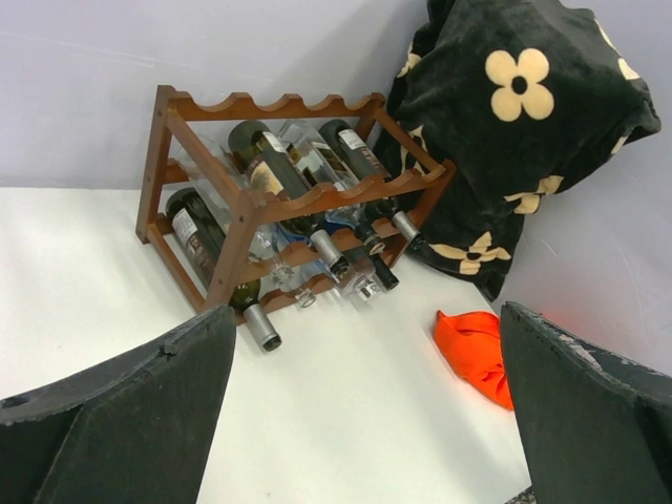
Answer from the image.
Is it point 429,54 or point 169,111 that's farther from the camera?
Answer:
Point 429,54
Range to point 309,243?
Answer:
69.4 centimetres
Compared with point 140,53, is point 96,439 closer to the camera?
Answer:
Yep
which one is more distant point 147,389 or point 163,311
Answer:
Point 163,311
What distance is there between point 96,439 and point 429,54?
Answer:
76.2 centimetres
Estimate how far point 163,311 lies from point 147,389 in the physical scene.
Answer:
62.3 centimetres
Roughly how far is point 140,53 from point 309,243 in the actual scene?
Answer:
36.7 centimetres
